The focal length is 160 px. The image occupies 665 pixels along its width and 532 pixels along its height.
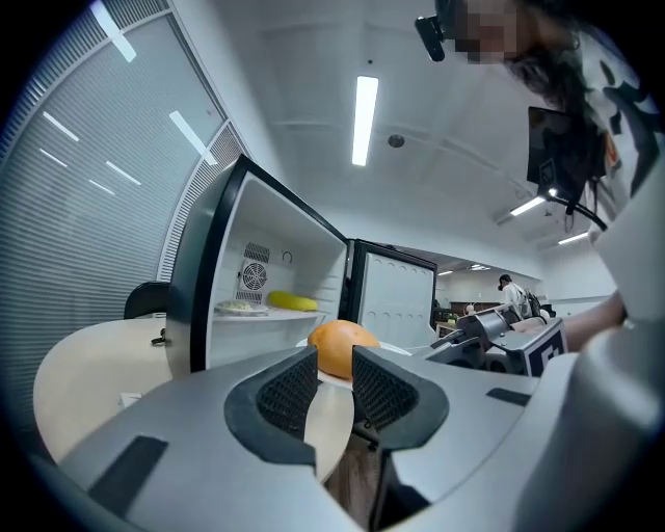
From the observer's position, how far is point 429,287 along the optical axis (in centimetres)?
58.7

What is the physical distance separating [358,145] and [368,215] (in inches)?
53.36

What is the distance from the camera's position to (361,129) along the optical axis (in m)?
1.429

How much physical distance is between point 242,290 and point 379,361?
0.434 meters

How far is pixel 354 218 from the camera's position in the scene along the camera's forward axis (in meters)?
2.875

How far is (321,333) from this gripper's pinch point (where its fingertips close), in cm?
8.0

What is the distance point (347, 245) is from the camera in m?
0.517

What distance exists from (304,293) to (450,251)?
3.357m

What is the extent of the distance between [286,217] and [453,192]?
391.4 centimetres

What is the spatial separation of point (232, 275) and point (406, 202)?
10.802 feet

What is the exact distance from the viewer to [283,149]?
7.048 feet

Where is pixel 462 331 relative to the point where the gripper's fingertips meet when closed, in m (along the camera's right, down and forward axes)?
(0.157, 0.031, 0.048)

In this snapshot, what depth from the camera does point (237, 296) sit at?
1.295ft

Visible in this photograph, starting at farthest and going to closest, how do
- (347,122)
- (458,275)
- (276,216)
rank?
1. (458,275)
2. (347,122)
3. (276,216)

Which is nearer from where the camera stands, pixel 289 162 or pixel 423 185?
pixel 289 162

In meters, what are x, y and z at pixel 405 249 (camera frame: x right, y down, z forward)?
(1.400, -0.320, 2.885)

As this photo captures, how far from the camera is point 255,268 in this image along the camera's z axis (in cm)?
43.6

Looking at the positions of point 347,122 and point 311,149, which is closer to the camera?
point 347,122

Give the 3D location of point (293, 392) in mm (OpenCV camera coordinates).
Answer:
(-24, 76, 78)

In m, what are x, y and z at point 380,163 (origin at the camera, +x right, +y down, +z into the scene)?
(0.877, -1.920, 2.557)

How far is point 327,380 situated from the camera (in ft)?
0.458

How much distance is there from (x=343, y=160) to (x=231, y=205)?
3090mm

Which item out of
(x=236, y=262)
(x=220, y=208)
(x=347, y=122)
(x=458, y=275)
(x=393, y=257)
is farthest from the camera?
(x=458, y=275)

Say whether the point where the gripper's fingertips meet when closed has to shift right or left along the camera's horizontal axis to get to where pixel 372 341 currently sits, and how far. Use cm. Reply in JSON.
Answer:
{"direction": "right", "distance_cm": 4.0}

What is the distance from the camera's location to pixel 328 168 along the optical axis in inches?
112.69

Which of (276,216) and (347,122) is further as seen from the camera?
(347,122)

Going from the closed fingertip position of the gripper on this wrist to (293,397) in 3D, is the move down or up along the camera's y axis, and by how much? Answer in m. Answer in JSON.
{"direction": "down", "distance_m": 0.026}
